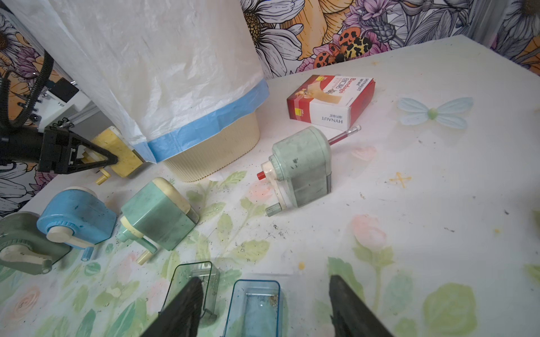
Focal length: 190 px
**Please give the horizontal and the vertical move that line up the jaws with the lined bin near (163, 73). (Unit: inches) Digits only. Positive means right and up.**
-4.5, 3.5

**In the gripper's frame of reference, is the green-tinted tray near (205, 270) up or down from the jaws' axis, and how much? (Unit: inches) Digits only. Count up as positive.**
-4.6

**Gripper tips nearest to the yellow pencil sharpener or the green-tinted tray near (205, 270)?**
green-tinted tray

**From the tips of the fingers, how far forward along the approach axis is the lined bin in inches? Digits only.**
6.7

